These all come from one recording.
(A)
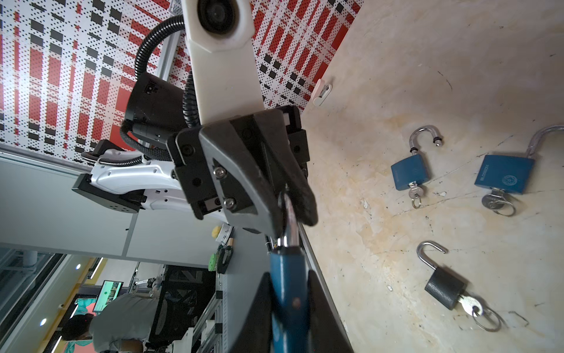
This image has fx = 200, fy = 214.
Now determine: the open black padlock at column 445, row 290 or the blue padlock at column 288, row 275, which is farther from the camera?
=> open black padlock
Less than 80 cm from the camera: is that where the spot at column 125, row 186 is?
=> yes
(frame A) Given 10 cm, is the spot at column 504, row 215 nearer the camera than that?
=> no
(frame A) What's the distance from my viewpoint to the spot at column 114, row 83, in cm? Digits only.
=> 56.1
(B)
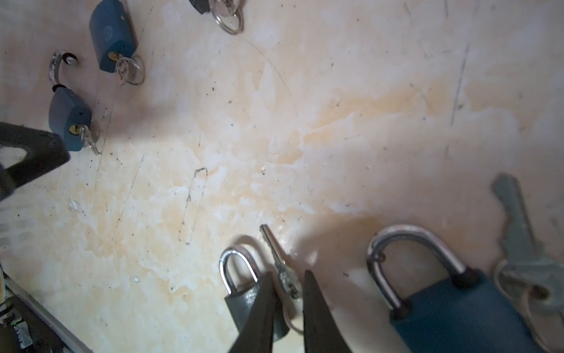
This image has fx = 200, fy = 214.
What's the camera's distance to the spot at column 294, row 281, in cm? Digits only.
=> 10.5
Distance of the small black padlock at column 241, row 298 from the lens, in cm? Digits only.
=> 10.8
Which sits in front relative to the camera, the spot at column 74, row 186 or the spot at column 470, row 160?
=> spot at column 470, row 160
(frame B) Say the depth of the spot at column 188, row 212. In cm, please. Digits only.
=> 14.0
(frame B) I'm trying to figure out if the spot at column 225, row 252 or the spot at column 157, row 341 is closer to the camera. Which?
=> spot at column 225, row 252
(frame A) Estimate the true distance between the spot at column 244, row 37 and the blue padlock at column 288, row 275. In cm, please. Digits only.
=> 11.7
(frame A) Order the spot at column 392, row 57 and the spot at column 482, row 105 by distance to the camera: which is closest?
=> spot at column 482, row 105
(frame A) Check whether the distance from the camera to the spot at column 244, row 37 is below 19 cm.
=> yes
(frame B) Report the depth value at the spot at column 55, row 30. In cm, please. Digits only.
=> 21.2
